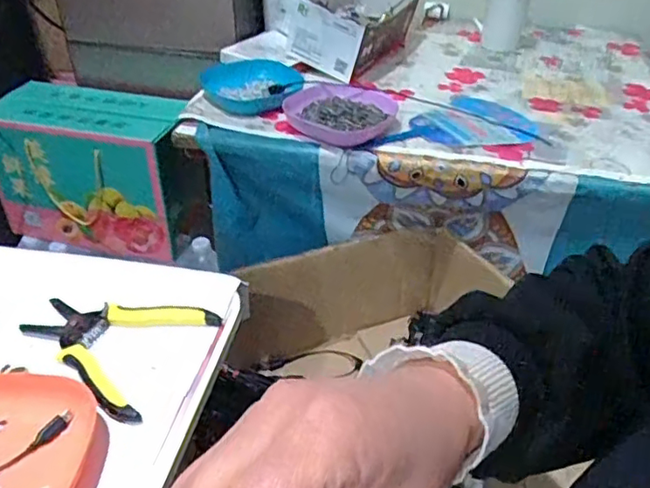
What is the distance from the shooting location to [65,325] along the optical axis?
525mm

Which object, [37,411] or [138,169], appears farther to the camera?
[138,169]

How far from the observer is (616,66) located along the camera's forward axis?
965 millimetres

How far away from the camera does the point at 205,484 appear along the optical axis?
18.3 cm

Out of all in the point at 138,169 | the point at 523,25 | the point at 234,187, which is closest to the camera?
the point at 234,187

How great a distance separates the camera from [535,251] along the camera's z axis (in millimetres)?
814

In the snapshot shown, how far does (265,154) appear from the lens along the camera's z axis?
77.2 cm

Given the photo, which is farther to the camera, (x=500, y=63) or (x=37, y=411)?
(x=500, y=63)

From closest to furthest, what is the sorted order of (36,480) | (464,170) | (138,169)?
1. (36,480)
2. (464,170)
3. (138,169)

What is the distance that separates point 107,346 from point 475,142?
50.8cm

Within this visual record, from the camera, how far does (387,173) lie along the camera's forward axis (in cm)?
76.2

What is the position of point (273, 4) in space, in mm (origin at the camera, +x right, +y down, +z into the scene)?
(-89, -410, 1024)

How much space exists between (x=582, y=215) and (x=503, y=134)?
0.480 feet

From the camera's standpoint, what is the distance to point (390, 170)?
758mm

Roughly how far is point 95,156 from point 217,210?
0.781ft

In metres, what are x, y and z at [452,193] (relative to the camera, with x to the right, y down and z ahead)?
(0.166, -0.065, 0.767)

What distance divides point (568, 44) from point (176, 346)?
2.894ft

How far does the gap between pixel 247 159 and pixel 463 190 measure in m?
0.28

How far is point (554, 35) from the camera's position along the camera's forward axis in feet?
3.52

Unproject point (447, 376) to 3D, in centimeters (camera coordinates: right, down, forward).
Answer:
(5.4, 5.8, 25.9)

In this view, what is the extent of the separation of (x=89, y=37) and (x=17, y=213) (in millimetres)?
329

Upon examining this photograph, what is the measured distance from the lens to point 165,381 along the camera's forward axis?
485mm

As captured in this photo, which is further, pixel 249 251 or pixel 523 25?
pixel 523 25
